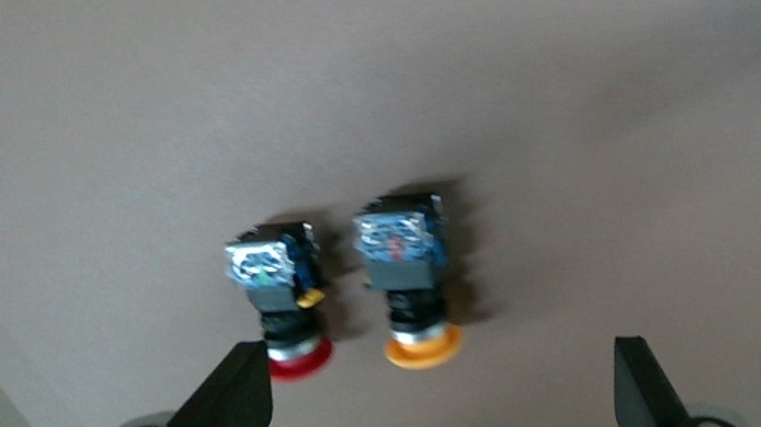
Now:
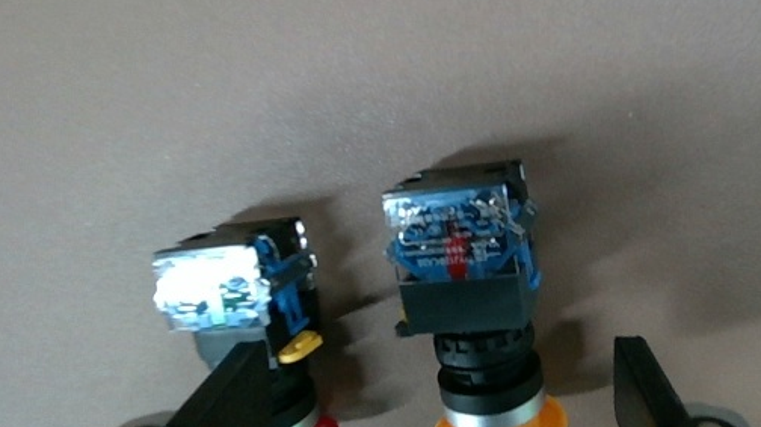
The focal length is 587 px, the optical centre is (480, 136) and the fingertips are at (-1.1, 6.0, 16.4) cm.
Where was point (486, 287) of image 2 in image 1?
[412, 266]
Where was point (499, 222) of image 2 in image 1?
[418, 232]
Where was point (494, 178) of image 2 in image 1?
[416, 207]
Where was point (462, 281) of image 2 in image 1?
[399, 263]
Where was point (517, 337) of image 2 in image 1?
[430, 292]
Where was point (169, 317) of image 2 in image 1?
[234, 281]
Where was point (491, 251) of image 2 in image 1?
[414, 247]
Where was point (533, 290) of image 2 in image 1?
[441, 266]
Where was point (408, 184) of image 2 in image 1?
[368, 209]
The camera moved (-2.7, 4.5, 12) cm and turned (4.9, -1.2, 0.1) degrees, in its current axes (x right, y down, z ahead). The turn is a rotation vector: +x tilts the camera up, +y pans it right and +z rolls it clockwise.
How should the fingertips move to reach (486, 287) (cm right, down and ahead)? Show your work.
Match in image 1: (412, 266)
Lens distortion: small
With the camera's turn undone = (412, 266) rotated by (-4.9, 1.2, -0.1) degrees = (423, 320)
Shift in x = 423 - 486 = -63 px
Pixels from centre = 423 - 480 = -57 px
Depth = (focal length × move right - pixels from centre × move ahead) / shift = (587 × (-2.7) - (-57) × 12) / (-63) = (-1584.9 - (-684)) / (-63) = -900.9 / (-63) = 14.3 cm
Right of the camera = (x - centre x) × depth / focal length = (486 - 480) × 14.3 / 587 = 0.1 cm
Down from the camera = (y - centre y) × depth / focal length = (287 - 136) × 14.3 / 587 = 3.7 cm
From the fingertips = (right, down, depth) - fingertips = (0.1, 3.7, 14.3) - (-1.1, 6.0, 16.4) = (1.2, -2.3, -2.1) cm
Between the fingers? no
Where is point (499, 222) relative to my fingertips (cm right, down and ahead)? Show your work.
Match in image 1: (418, 232)
Lens distortion: small
With the camera's turn undone = (418, 232) rotated by (-4.9, 1.2, -0.1) degrees = (430, 284)
Shift in x = 430 - 499 = -69 px
Pixels from centre = 430 - 480 = -50 px
Depth = (focal length × move right - pixels from centre × move ahead) / shift = (587 × (-2.7) - (-50) × 12) / (-69) = (-1584.9 - (-600)) / (-69) = -984.9 / (-69) = 14.3 cm
Right of the camera = (x - centre x) × depth / focal length = (499 - 480) × 14.3 / 587 = 0.5 cm
Down from the camera = (y - centre y) × depth / focal length = (222 - 136) × 14.3 / 587 = 2.1 cm
From the fingertips = (right, down, depth) - fingertips = (0.5, 2.1, 14.3) - (-1.1, 6.0, 16.4) = (1.6, -3.9, -2.1) cm
Between the fingers? no
